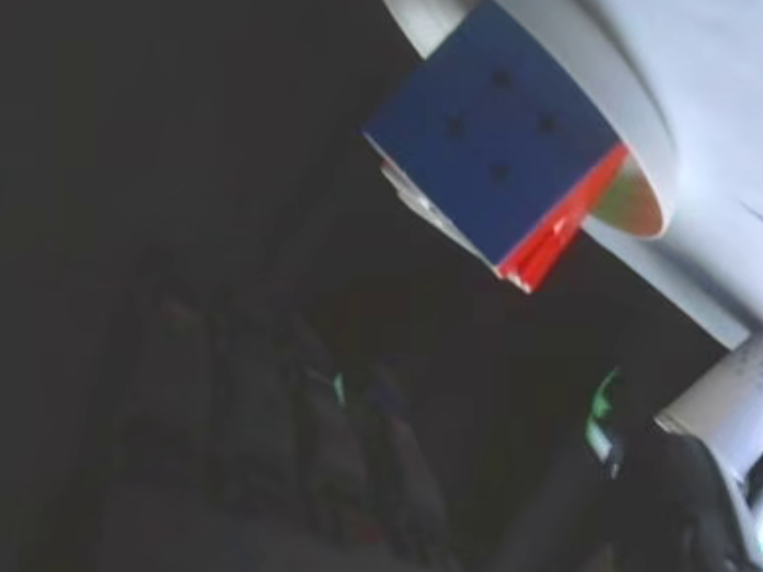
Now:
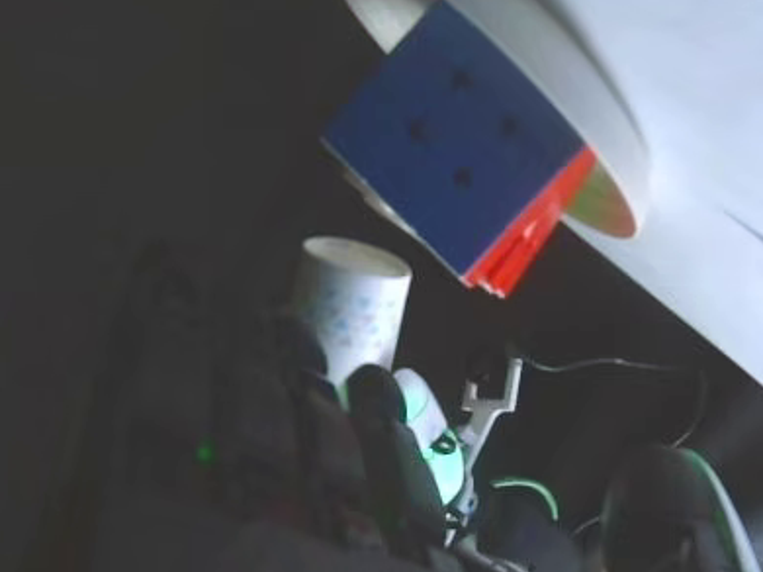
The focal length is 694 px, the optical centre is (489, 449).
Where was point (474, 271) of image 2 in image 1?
[506, 263]
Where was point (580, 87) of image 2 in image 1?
[615, 85]
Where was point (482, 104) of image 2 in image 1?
[519, 102]
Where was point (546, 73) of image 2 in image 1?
[584, 71]
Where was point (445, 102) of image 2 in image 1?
[484, 99]
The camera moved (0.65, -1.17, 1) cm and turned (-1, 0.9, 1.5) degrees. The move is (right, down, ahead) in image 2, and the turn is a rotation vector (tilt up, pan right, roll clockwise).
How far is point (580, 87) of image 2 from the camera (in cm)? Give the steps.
Same point in image 1: (615, 85)
Lens distortion: too large to triangulate
Estimated depth ≈ 21.1 cm
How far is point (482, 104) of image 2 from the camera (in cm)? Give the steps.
Same point in image 1: (519, 102)
Lens distortion: too large to triangulate
Estimated depth ≈ 24.1 cm
